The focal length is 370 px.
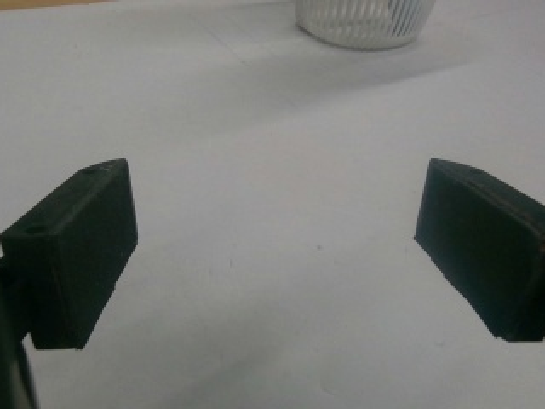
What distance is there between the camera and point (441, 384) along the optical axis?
0.451 ft

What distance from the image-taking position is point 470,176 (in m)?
0.092

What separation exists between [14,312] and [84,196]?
0.026 m

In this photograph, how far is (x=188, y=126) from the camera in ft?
0.733

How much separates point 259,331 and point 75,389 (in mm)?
65

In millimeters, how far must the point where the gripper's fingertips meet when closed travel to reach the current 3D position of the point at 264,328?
63

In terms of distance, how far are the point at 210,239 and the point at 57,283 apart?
0.101 meters

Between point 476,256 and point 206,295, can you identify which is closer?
point 476,256

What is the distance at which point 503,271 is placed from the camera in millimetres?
79

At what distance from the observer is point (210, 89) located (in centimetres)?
25.6

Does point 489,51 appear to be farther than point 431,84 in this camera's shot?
Yes

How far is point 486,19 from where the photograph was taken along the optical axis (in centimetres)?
43.9

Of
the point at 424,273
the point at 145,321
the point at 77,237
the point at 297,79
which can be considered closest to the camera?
the point at 77,237

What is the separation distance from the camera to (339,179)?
208mm

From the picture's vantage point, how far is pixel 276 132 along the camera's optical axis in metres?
0.232

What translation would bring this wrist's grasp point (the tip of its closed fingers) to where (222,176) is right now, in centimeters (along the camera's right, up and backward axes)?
(-2.8, 1.1, -9.0)

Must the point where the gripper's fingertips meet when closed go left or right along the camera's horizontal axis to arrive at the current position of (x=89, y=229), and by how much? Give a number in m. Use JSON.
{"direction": "left", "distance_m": 0.040}

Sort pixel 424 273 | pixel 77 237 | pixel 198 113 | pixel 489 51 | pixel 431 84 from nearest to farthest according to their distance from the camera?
pixel 77 237
pixel 424 273
pixel 198 113
pixel 431 84
pixel 489 51

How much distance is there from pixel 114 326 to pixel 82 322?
0.220 ft

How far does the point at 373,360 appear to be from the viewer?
0.458 ft

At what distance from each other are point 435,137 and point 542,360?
0.148 meters

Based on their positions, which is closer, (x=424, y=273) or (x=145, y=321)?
(x=145, y=321)

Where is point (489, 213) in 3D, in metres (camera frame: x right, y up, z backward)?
(0.047, -0.002, -0.082)

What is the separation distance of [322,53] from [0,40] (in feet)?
0.824

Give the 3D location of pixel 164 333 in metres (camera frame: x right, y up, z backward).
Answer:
(-0.040, -0.047, -0.135)

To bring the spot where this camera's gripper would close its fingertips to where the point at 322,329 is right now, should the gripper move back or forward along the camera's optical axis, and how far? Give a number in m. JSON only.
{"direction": "forward", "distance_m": 0.037}

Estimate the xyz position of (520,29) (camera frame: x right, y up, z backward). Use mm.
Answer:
(282, 199, -429)
